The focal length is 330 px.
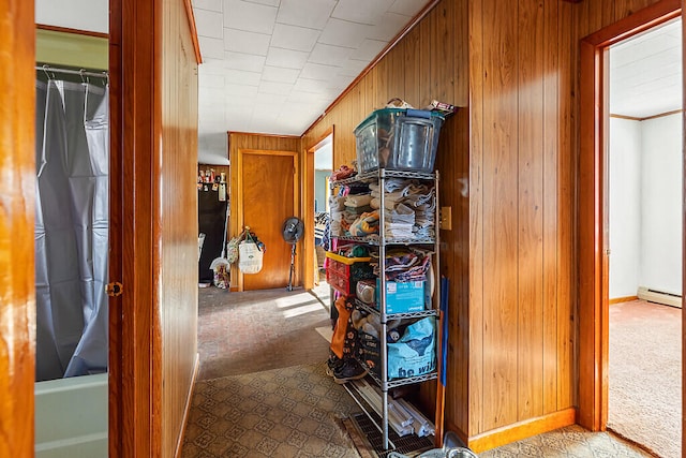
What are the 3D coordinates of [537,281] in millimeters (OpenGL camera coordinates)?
(1141, -308, -1927)

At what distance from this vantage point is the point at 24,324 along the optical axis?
0.38 meters

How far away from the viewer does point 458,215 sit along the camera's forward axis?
5.96ft

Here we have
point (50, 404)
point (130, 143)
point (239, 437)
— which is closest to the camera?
point (130, 143)

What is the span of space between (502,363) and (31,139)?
210 centimetres

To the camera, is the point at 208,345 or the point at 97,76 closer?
the point at 97,76

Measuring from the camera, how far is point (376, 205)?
190cm

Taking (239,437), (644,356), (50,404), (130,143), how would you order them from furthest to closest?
(644,356), (239,437), (50,404), (130,143)

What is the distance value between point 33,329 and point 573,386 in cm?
254

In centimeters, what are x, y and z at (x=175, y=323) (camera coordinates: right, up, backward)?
(-84, -47, -165)

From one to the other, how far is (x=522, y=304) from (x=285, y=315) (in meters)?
2.86

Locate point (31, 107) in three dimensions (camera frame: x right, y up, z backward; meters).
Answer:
(-0.38, 0.15, -0.40)

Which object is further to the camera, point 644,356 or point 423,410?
point 644,356

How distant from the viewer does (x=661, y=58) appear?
281 centimetres

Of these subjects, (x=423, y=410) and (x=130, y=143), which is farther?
(x=423, y=410)

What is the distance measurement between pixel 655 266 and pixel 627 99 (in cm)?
230

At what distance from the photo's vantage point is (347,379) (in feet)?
7.52

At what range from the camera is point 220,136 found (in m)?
5.36

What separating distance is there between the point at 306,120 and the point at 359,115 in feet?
5.18

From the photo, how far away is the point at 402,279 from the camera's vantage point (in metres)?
1.80

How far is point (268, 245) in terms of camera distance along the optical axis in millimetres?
5484

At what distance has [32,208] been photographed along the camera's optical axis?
1.31 ft

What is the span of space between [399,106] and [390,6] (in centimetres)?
80
